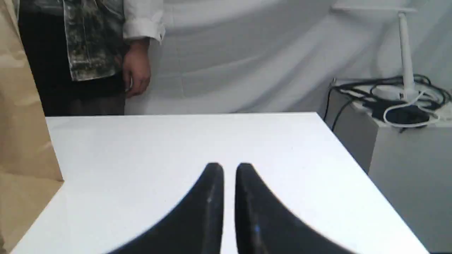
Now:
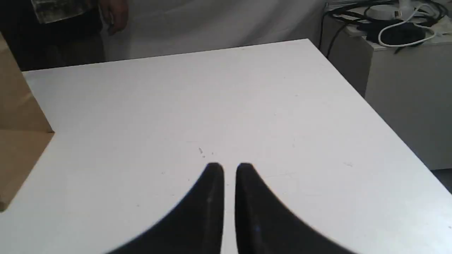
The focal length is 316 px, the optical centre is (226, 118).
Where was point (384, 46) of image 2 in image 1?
[389, 124]
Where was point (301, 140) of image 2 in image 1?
[306, 214]
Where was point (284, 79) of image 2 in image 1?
[292, 149]
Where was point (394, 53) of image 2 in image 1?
[399, 132]
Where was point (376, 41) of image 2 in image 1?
[381, 119]
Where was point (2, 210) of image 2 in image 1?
out of view
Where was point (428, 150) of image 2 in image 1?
[432, 233]
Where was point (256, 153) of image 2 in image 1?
hidden
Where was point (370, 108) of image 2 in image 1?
[375, 188]
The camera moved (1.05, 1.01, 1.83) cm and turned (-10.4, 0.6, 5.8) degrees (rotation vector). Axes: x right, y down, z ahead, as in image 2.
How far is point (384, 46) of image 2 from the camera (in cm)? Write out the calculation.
Same point in image 1: (389, 124)
Lens distortion: small
Without the rotation = (389, 124) rotated by (10.4, -0.6, -5.8) degrees = (385, 50)
Disparity in y = 50 - 46 = 4 px, too small to triangulate
Depth ≈ 101.8 cm
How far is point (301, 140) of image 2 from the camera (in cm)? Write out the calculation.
Same point in image 1: (306, 214)
Lens distortion: small
Without the rotation = (306, 214) rotated by (10.4, -0.6, -5.8) degrees = (306, 146)
Disparity in y = 146 - 140 = 6 px, too small to triangulate
Depth ≈ 42.9 cm
